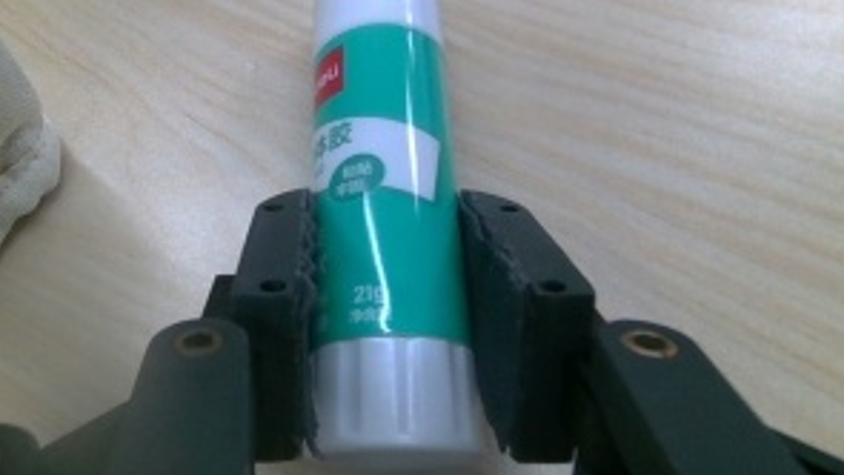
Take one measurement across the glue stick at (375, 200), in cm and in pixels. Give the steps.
Real size ≈ 2.2 cm
Endpoints: (316, 200), (456, 200)
Size in pixels = 456 - 316 = 140 px
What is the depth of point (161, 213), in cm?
12.9
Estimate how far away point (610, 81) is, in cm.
13.9
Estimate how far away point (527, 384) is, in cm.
7.5
